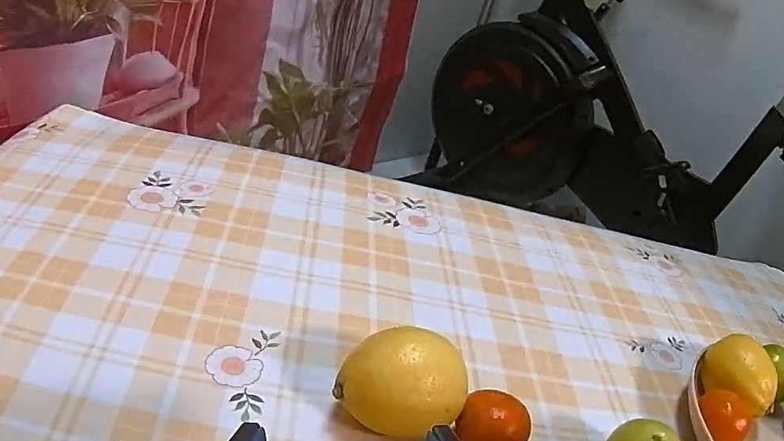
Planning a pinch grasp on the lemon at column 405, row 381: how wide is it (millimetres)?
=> 59
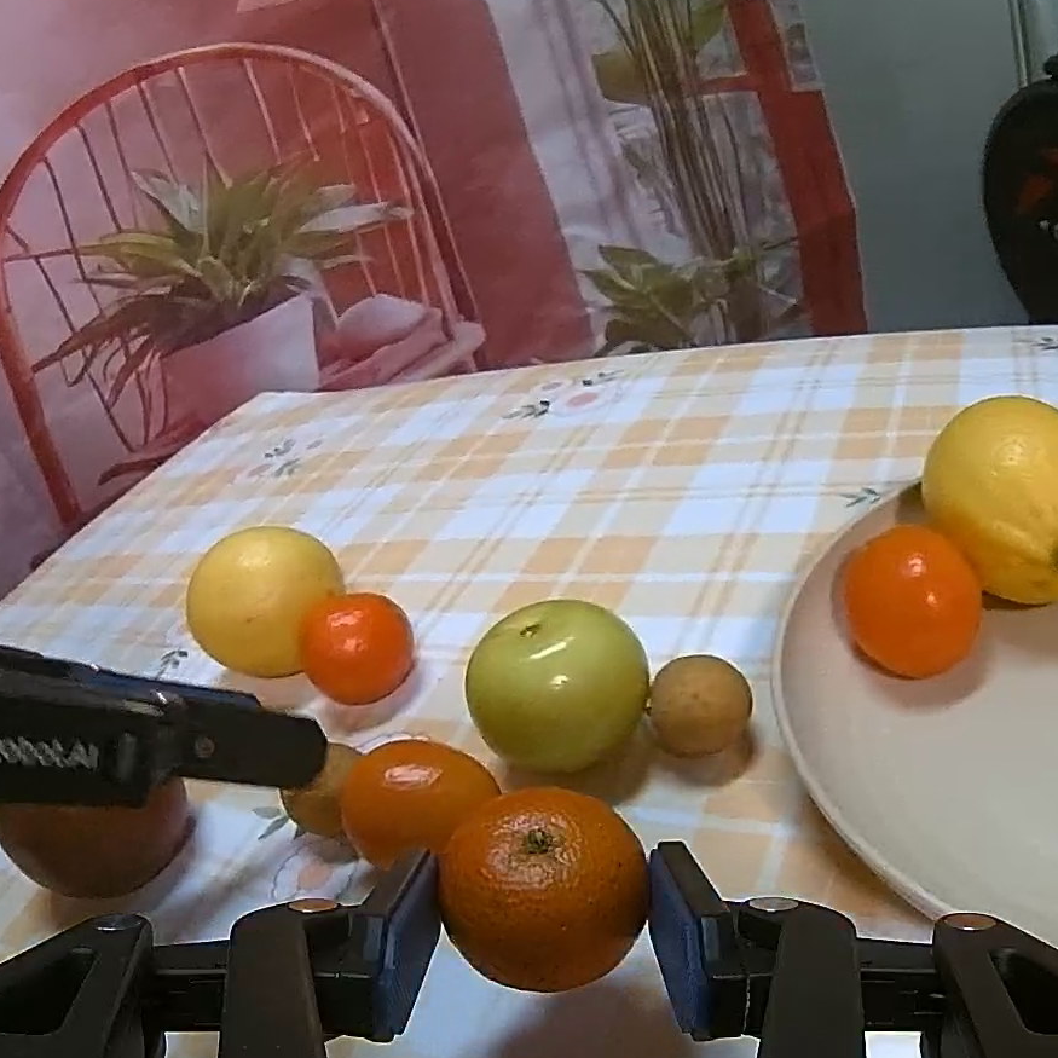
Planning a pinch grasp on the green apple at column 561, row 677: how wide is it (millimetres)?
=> 47
